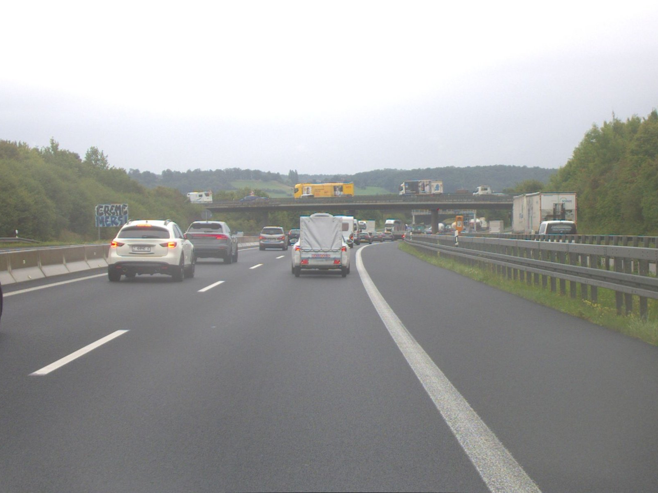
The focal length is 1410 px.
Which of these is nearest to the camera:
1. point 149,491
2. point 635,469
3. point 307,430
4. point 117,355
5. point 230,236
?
point 149,491

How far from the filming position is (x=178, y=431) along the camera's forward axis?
10504 mm

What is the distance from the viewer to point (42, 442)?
32.0 ft

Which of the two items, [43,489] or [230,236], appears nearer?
[43,489]

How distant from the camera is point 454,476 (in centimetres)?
870

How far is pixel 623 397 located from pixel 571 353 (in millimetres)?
4310

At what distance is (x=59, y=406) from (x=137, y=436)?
1.73 meters

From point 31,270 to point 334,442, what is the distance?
26.9m

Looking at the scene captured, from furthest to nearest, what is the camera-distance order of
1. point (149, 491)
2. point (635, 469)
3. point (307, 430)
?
point (307, 430) → point (635, 469) → point (149, 491)

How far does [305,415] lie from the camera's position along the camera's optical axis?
11.4 meters

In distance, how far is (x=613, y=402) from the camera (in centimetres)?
1236

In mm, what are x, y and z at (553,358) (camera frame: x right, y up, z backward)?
(2596, -1292, -16273)

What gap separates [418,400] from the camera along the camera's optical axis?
40.4 ft

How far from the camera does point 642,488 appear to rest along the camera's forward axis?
8.38 m

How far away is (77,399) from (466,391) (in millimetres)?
3550

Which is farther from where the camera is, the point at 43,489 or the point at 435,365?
the point at 435,365

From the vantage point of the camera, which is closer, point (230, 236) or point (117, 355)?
point (117, 355)

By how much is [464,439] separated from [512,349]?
7.85 meters

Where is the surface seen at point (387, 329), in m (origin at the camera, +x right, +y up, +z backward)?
(0.85, -1.22, -20.71)

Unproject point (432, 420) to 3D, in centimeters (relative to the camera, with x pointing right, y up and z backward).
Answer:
(81, -135, -1102)

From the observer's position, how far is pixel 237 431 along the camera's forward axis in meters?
10.4

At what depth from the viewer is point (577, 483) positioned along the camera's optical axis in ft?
27.7

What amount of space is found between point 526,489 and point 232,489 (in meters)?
1.70
